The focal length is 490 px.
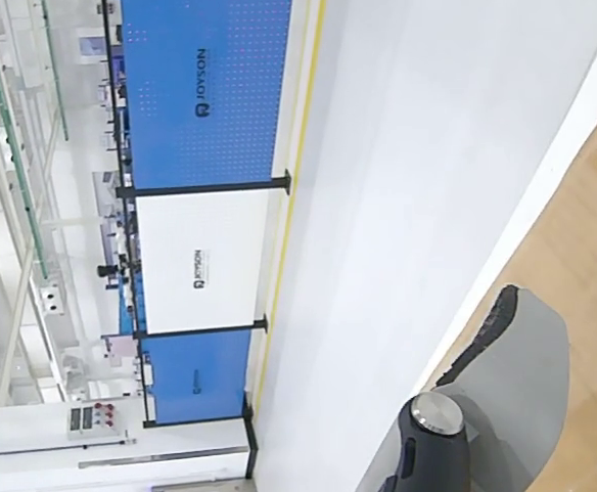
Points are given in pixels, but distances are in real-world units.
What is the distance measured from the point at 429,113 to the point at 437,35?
25.8 cm

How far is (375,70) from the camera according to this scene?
224.2 centimetres

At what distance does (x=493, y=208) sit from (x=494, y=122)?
0.249 metres

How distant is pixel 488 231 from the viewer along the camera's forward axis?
1599mm

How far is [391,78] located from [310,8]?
0.990m

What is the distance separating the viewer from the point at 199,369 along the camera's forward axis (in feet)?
14.610

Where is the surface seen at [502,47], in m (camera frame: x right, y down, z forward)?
(0.557, -0.549, 1.503)

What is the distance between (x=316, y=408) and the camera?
316.5 centimetres

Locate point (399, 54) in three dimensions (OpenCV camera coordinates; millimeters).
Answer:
(370, -735, 2043)

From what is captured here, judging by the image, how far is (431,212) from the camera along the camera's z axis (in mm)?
1879

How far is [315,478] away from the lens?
3.231m

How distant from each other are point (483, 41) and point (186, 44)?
169.5 cm

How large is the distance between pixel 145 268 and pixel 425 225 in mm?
2301

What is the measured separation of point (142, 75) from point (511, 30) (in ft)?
6.438

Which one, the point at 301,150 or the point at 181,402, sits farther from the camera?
the point at 181,402

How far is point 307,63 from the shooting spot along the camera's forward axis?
2932mm

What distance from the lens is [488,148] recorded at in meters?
1.579

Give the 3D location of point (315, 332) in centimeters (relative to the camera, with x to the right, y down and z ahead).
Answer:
(6.4, 56.3, 309.7)

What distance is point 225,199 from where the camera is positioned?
3.378 meters
